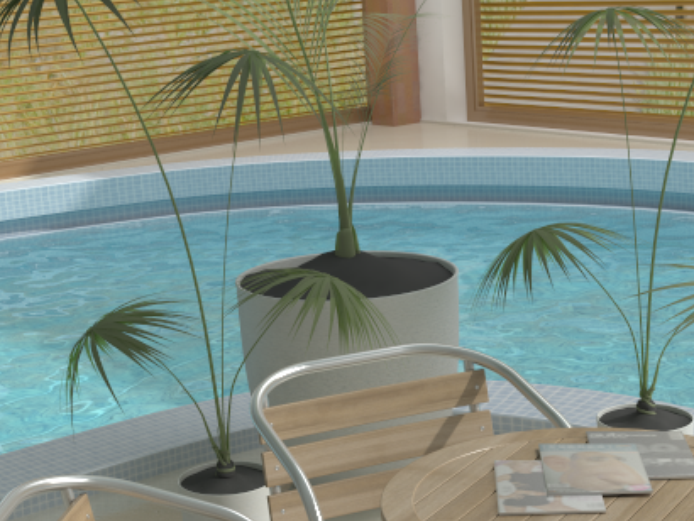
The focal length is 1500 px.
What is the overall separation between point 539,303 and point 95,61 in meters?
11.4

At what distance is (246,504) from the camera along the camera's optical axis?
3680 millimetres

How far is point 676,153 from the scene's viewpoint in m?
9.99

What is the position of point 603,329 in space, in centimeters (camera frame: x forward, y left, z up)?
(718, -118, -32)

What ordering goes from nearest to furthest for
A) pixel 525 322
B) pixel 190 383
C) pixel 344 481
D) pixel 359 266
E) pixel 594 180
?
pixel 344 481 → pixel 359 266 → pixel 190 383 → pixel 525 322 → pixel 594 180

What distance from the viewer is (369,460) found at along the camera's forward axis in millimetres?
3282

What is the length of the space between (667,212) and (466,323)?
2.90 meters

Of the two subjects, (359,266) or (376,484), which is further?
(359,266)

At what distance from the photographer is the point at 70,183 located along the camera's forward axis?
10.3 m

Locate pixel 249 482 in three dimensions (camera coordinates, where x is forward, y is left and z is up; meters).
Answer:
(3.75, 0.24, -0.55)

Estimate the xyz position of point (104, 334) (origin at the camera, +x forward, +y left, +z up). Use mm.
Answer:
(3656, 596, -182)

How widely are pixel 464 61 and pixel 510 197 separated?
2.56 m

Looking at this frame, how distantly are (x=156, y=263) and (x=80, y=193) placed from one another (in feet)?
4.89

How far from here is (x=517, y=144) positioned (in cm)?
1134

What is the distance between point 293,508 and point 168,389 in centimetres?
341

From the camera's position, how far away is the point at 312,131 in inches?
498

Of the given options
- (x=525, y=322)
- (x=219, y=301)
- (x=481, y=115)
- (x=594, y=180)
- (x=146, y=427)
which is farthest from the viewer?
(x=481, y=115)

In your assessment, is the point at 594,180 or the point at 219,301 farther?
the point at 594,180

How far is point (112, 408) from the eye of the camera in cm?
631

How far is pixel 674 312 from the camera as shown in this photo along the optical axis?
24.3 ft

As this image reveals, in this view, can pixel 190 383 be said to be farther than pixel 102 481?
Yes

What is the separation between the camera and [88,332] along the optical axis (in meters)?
3.73

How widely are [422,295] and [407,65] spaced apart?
28.5 feet
